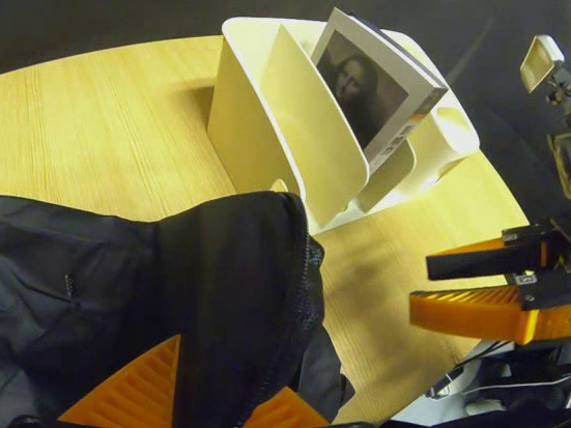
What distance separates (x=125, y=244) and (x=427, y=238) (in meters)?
0.460

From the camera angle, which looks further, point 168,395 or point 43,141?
point 43,141

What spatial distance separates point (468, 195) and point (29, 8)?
0.870 metres

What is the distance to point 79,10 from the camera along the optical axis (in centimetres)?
35.0

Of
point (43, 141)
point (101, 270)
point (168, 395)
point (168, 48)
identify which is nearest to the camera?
point (168, 395)

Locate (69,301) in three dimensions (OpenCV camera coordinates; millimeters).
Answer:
(-176, 86, 226)

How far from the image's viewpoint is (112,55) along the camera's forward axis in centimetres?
47.7

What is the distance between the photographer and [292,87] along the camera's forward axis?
38.7 cm

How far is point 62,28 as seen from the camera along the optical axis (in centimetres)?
36.4

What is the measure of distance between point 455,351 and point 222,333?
0.506 metres

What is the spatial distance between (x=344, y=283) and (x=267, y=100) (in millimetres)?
298

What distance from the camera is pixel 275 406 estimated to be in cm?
9.1

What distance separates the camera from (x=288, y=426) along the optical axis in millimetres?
81

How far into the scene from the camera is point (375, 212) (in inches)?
19.73

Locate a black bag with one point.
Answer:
(27, 311)

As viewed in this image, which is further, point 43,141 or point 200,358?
point 43,141

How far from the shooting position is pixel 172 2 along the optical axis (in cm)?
43.5

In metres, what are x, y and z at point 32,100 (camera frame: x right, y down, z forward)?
(-0.383, -0.214, 0.381)
